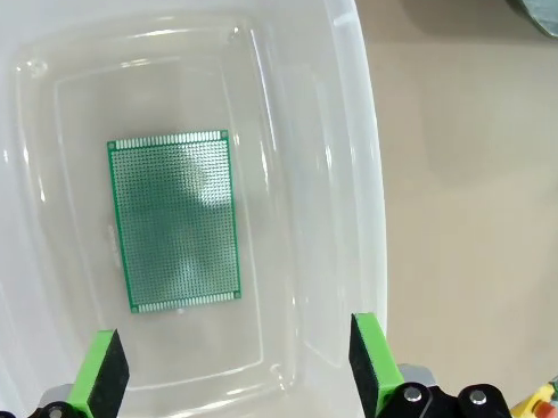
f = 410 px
1. Hey, how wide's the dotted-face pcb, in cm?
8.3 centimeters.
2. closer one? the tub / the dotted-face pcb
The tub.
3. how long is the dotted-face pcb
Report lengths in cm.
12.1 centimeters.
